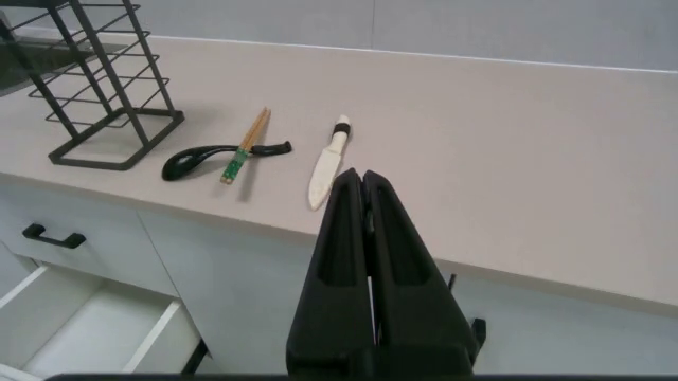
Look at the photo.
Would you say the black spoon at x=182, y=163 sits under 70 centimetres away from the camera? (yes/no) yes
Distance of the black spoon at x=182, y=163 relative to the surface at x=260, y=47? 53.2 centimetres
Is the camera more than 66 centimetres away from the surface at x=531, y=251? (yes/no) no
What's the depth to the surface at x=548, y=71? 71.3 centimetres
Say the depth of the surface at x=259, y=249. 41.3 centimetres
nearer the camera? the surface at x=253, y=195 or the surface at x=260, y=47 the surface at x=253, y=195
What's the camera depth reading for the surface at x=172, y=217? 40.2 centimetres
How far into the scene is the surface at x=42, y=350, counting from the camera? 69.1 centimetres
